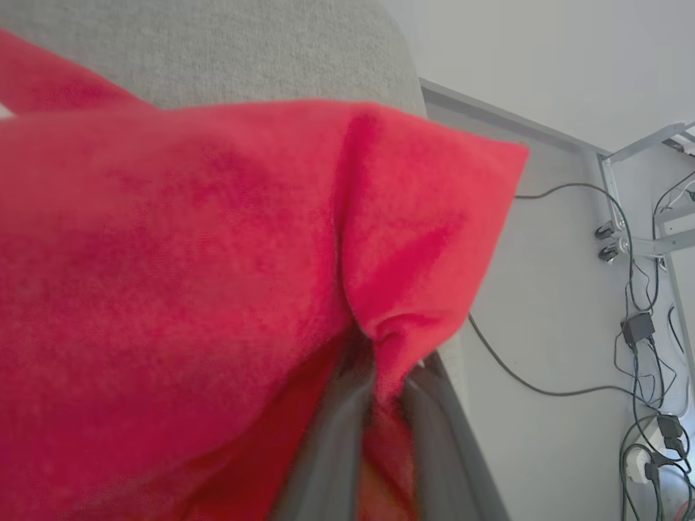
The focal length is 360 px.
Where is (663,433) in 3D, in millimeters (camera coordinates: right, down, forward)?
(711, 391, 727)

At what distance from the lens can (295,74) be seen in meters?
0.231

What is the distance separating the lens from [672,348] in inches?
32.46

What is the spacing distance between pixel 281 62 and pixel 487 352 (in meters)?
0.549

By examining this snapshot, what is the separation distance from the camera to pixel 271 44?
22.9 cm

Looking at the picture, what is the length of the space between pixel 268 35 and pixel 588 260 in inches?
32.59

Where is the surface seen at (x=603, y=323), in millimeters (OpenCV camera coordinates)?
(569, 140, 744)

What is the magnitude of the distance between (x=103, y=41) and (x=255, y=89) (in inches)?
2.88

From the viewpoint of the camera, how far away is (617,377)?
28.38 inches

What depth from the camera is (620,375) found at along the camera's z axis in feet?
2.375

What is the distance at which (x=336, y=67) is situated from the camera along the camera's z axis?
25.1 cm

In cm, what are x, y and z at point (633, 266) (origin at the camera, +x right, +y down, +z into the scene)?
(72.6, 1.6, 83.8)

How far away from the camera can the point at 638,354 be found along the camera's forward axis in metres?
0.764

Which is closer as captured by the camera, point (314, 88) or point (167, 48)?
point (167, 48)

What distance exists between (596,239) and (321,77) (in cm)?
84.1

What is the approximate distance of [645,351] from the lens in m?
0.778

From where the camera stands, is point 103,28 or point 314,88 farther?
point 314,88

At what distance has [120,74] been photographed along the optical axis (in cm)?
17.3

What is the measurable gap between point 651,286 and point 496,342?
0.589m

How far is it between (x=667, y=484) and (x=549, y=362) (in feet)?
1.404
